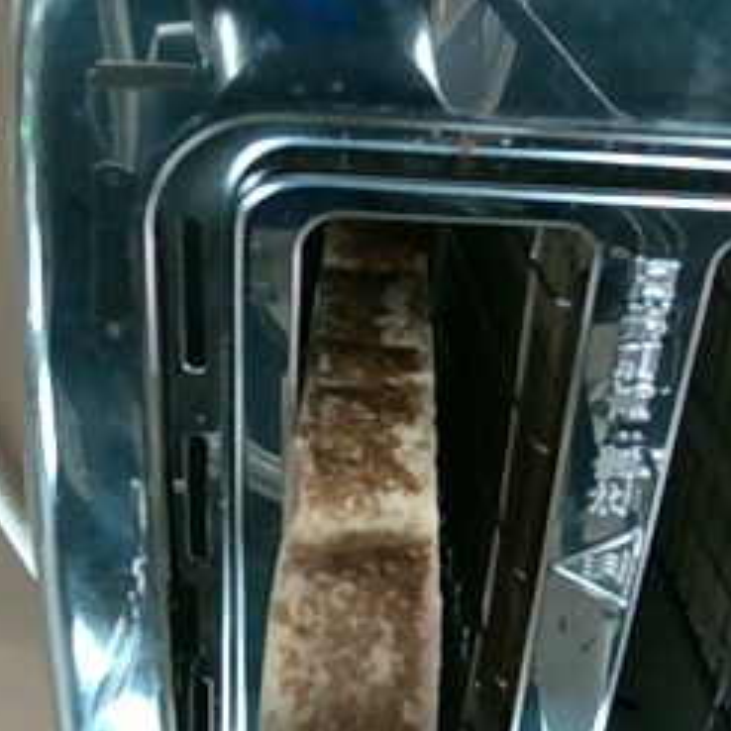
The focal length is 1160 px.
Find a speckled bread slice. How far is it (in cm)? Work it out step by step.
Pixel: (349, 681)
Opposite edges: (267, 640), (439, 655)
Span in pixels = √((439 − 267)² + (655 − 640)²) = 173 px
Physical span ≈ 2.0 cm
Distance from the camera = focal length × physical span / span in pixels = 1160 × 2.0 / 173 = 13.4 cm
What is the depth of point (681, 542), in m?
0.221
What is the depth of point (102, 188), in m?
0.129
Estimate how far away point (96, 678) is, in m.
0.164
